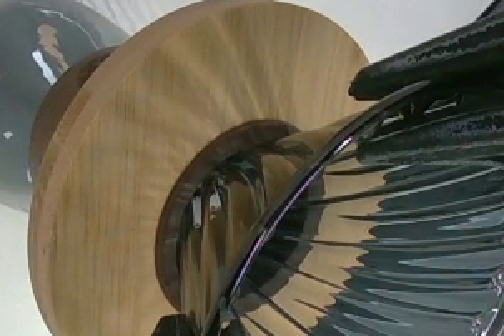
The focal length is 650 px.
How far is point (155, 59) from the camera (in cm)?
14.4
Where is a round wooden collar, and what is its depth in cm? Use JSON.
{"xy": [220, 65], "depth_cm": 15.5}
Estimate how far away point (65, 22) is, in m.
0.27
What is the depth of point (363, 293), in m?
0.20
